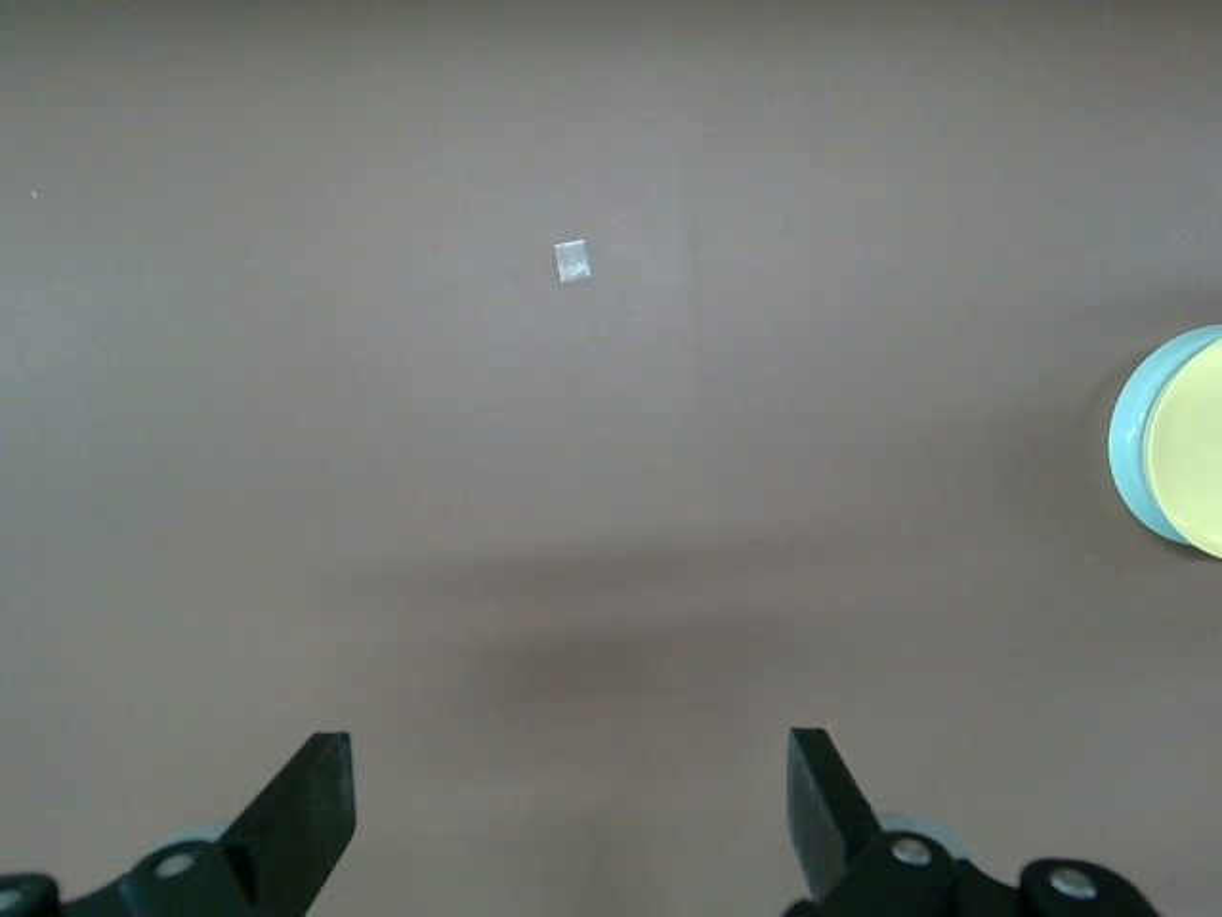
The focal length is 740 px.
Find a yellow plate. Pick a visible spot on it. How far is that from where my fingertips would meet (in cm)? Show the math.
Where the fingertips would meet: pixel (570, 746), depth ≈ 16.4 cm
Yellow plate: pixel (1186, 419), depth ≈ 55.1 cm
Ahead = object depth - fingertip depth = 55.1 - 16.4 = 38.7 cm
Right of the fingertips ≈ 43.9 cm
Down from the fingertips ≈ -9.8 cm
Straight-line distance = √(ahead² + right² + down²) = √(38.7² + 43.9² + (-9.8)²) = 59.3 cm
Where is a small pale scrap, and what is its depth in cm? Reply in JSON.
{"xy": [569, 253], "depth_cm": 58.0}
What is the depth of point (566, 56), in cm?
56.2
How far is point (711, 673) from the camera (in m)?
0.620
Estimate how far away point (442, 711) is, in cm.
62.5
